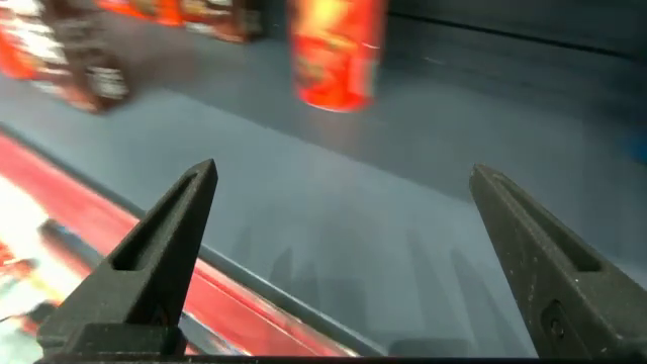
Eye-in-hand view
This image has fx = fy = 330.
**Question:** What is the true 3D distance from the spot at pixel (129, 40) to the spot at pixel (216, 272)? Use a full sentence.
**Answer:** Measured point to point, the spot at pixel (129, 40) and the spot at pixel (216, 272) are 40.7 cm apart.

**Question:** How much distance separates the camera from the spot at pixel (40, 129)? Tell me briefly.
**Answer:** The depth of the spot at pixel (40, 129) is 32.0 cm.

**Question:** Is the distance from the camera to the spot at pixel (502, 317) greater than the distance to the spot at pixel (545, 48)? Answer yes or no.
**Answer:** no

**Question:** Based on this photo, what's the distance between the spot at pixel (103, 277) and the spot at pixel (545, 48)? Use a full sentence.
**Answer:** Going straight from the spot at pixel (103, 277) to the spot at pixel (545, 48) covers 39.7 cm.

